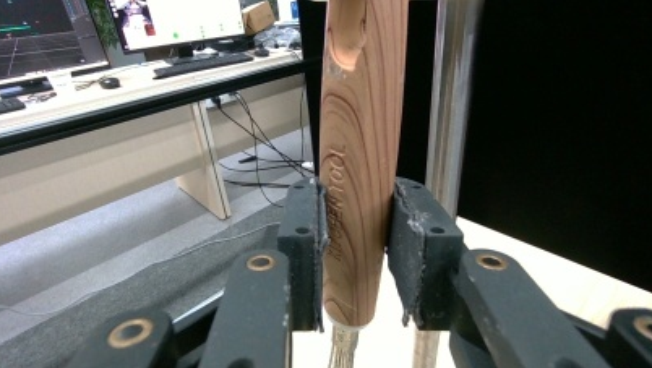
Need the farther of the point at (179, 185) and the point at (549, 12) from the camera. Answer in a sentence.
When the point at (179, 185) and the point at (549, 12) are compared by camera distance, the farther is the point at (179, 185).
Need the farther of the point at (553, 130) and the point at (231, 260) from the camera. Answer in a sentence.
When the point at (553, 130) and the point at (231, 260) are compared by camera distance, the farther is the point at (231, 260).
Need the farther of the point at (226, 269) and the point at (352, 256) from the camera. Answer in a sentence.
When the point at (226, 269) and the point at (352, 256) are compared by camera distance, the farther is the point at (226, 269).
